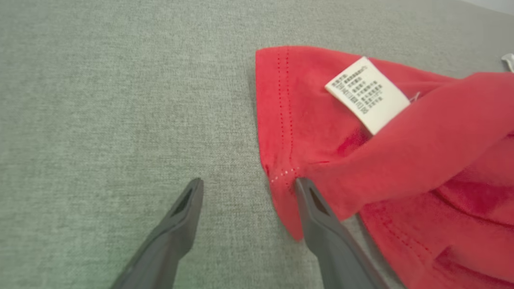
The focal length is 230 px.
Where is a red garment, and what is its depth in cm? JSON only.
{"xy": [441, 178], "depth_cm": 9.7}
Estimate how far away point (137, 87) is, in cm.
12.5
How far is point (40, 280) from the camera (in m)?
0.09
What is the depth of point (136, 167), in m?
0.11
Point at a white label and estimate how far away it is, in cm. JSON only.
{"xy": [366, 94], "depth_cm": 11.0}
